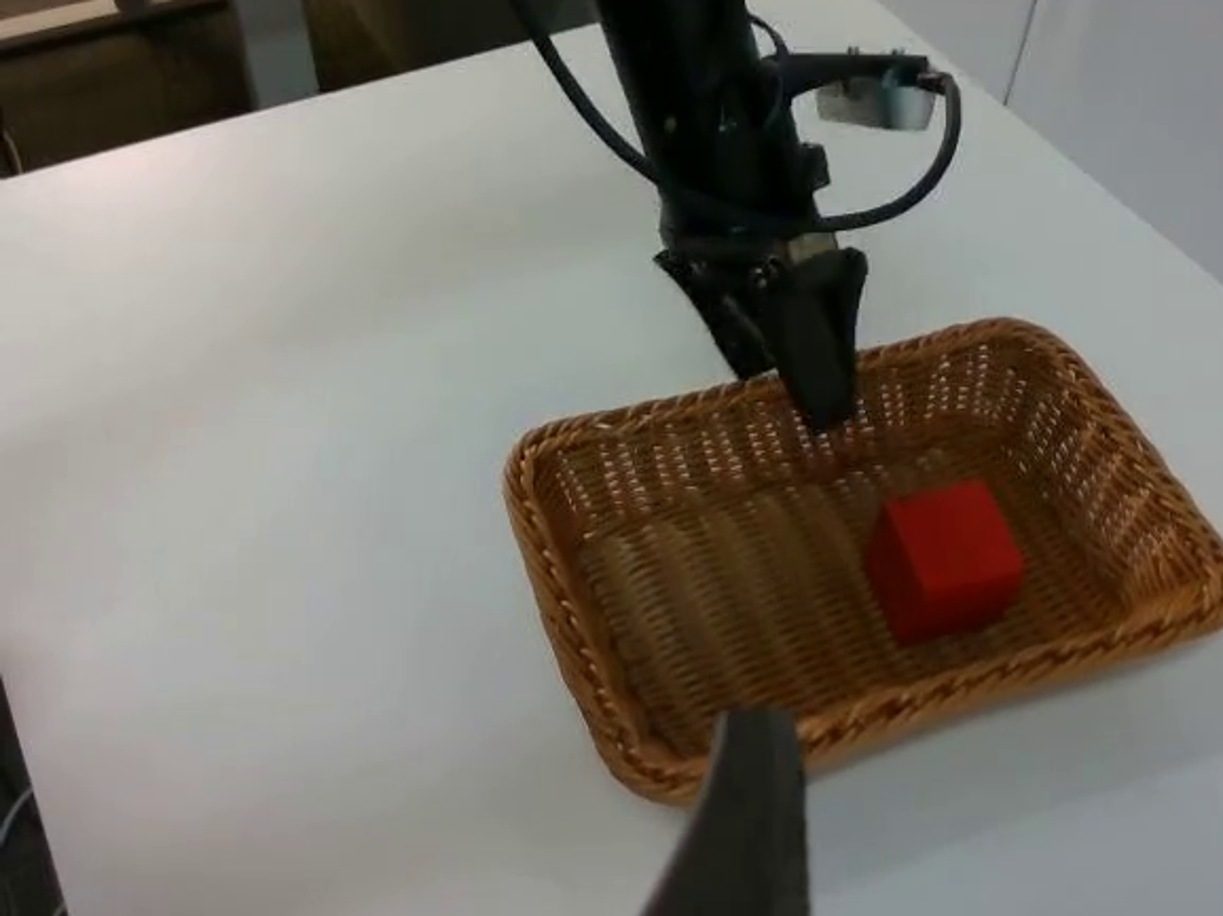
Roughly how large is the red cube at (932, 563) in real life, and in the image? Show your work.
Actual size ~ 7.0 cm
Edge pixels: (871, 578), (1017, 544)
Size in pixels = sqrt((1017 - 871)**2 + (578 - 544)**2) = 150 px
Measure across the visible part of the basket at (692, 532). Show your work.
Actual size ~ 30.2 cm
Edge pixels: (546, 630), (1174, 478)
Size in pixels = sqrt((1174 - 546)**2 + (630 - 478)**2) = 646 px
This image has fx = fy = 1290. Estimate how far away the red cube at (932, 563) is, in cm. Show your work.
Distance from the camera = focal length * actual size / size in pixels = 1290 * 7.0 / 150 = 60.2 cm
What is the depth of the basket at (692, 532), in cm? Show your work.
Distance from the camera = focal length * actual size / size in pixels = 1290 * 30.2 / 646 = 60.3 cm
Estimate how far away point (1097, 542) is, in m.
0.637
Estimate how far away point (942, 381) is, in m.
0.669
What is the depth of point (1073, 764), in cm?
57.7
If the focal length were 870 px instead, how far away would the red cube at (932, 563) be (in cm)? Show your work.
Distance from the camera = focal length * actual size / size in pixels = 870 * 7.0 / 150 = 40.6 cm
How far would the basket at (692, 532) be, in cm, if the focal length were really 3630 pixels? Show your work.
Distance from the camera = focal length * actual size / size in pixels = 3630 * 30.2 / 646 = 169.7 cm
